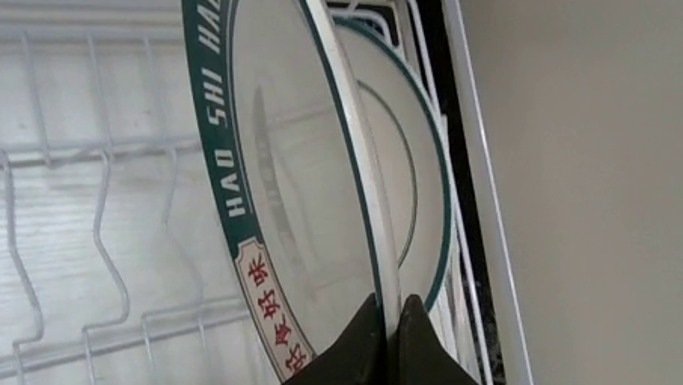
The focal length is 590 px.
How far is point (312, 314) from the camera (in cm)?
22.7
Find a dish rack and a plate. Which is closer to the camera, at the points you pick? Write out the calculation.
Dish rack: at (91, 293), depth: about 33.5 cm
Plate: at (398, 107), depth: about 27.5 cm
Comparison: 27.5 < 33.5
Answer: plate
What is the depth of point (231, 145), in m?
0.247
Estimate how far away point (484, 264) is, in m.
0.497
